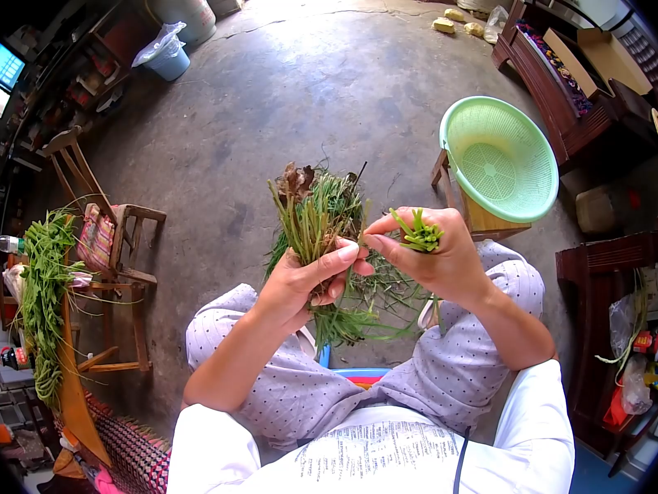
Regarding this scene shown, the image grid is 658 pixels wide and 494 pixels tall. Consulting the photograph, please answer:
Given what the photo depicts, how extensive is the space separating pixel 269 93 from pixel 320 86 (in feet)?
0.771

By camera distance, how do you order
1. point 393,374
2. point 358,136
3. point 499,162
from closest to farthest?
point 393,374 < point 499,162 < point 358,136

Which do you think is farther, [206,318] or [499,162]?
[499,162]

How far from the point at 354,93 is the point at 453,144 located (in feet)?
1.941

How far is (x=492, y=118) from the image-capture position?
50.8 cm

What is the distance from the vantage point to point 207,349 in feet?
1.050

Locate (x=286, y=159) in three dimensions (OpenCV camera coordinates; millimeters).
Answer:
(-165, -340, 938)

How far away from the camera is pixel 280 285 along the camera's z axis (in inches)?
8.97

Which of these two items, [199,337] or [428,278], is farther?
[199,337]

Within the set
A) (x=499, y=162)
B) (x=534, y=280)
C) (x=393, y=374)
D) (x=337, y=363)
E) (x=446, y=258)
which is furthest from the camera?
(x=337, y=363)

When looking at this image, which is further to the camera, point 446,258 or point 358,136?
point 358,136

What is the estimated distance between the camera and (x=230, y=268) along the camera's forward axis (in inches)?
36.15

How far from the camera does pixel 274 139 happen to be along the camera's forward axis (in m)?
0.958

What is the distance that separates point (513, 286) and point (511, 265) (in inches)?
1.80

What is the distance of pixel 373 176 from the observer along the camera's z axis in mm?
877

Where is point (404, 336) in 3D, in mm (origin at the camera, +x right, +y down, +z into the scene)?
(255, 301, 796)

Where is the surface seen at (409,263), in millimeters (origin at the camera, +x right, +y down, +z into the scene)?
(67, 13, 204)

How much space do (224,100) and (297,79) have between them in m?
0.383

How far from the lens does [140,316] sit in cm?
89.1

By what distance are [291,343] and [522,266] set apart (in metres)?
0.442

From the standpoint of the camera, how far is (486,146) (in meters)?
0.557

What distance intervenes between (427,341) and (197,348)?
441 mm

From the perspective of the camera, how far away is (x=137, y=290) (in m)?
0.900
